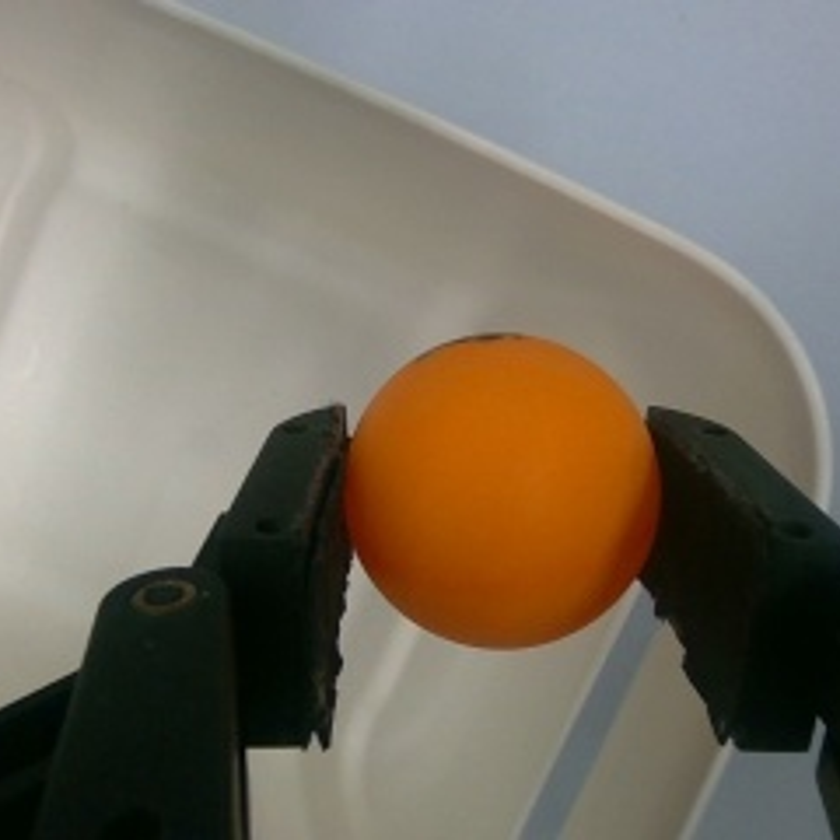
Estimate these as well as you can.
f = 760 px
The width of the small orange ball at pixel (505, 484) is 36 mm.
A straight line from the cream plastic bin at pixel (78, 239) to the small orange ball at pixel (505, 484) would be 238 mm long.
